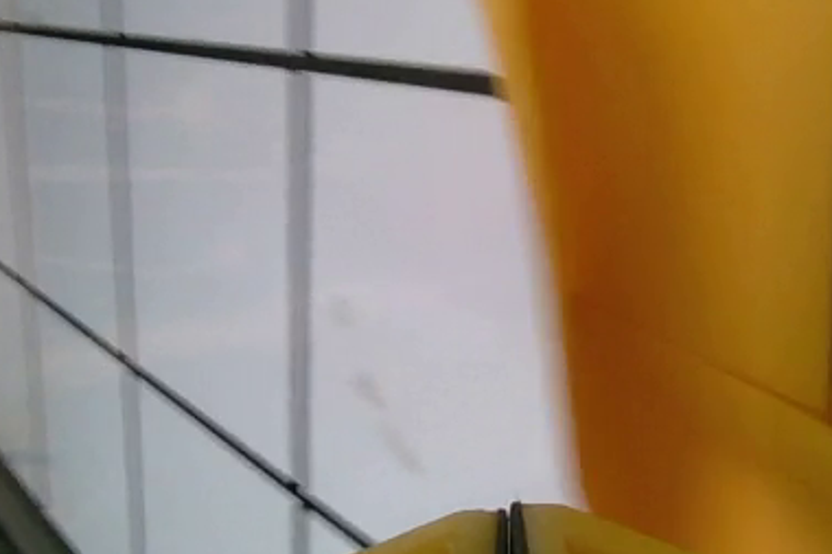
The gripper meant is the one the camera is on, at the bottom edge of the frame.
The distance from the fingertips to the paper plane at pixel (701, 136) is 6 centimetres.
